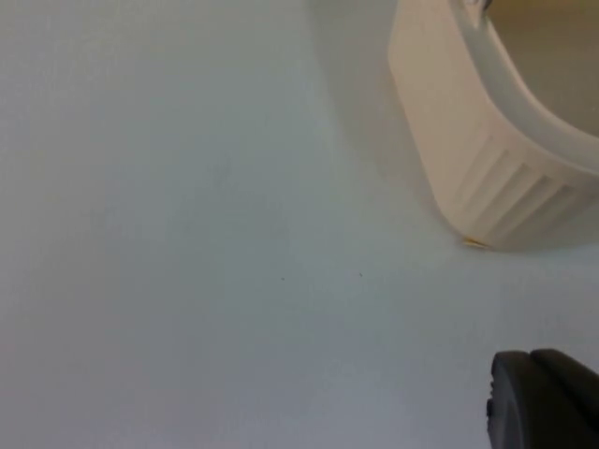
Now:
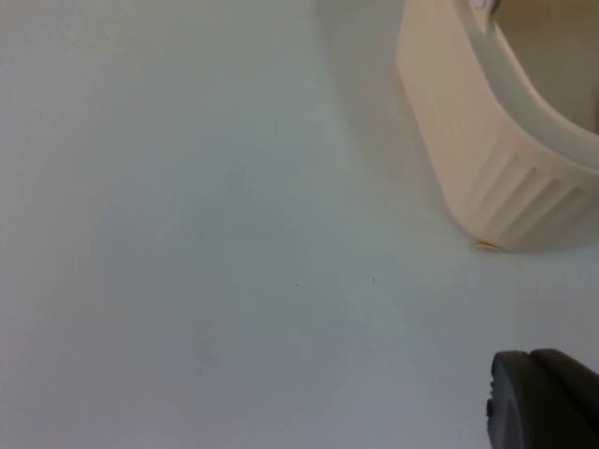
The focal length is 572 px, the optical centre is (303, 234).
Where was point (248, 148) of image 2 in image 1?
[236, 140]
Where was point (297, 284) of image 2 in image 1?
[283, 279]
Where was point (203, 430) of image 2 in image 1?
[185, 425]
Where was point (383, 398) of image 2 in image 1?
[368, 394]
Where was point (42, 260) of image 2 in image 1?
[23, 249]
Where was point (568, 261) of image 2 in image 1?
[554, 260]
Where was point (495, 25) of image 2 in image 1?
[488, 21]
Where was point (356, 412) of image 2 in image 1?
[340, 408]
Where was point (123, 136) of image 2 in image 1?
[109, 125]
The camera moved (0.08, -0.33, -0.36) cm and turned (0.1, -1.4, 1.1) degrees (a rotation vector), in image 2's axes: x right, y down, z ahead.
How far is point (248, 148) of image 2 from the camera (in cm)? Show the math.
Same point in image 1: (236, 140)
Lens distortion: small
Without the rotation = (236, 140) rotated by (-0.1, 1.4, -1.1) degrees = (248, 142)
Disparity in y = 142 - 148 = -6 px, too small to triangulate
Depth by eye ~ 43.3 cm
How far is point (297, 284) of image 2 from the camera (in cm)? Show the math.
Same point in image 1: (283, 279)
Lens distortion: small
Without the rotation = (283, 279) rotated by (-0.1, 1.4, -1.1) degrees = (298, 280)
Disparity in y = 280 - 284 = -4 px, too small to triangulate
Depth by eye ~ 38.7 cm
